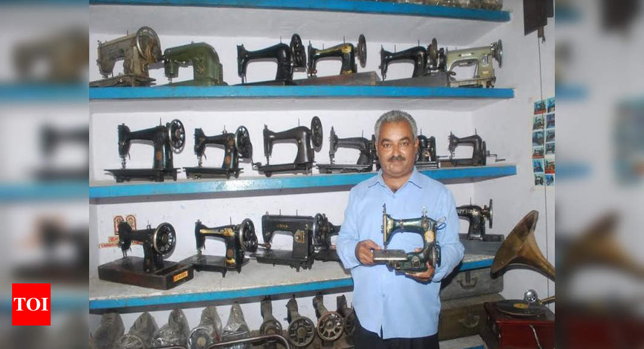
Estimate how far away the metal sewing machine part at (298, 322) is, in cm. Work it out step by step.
Endpoints: (293, 297), (295, 348)
True span: about 34.9 cm
Span in the image = sqrt((295 - 293)^2 + (348 - 297)^2) = 51 px
Focal length: about 330 px
Depth = focal length * true span / span in the image = 330 * 34.9 / 51 = 225.8 cm
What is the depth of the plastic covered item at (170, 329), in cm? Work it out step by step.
Endpoints: (173, 309), (173, 346)
True span: about 24.7 cm
Span in the image = 346 - 309 = 37 px
Depth = focal length * true span / span in the image = 330 * 24.7 / 37 = 220.3 cm
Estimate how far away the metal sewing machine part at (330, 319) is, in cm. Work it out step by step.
Endpoints: (320, 293), (326, 342)
True span: about 33.7 cm
Span in the image = sqrt((326 - 320)^2 + (342 - 293)^2) = 49 px
Depth = focal length * true span / span in the image = 330 * 33.7 / 49 = 227.0 cm
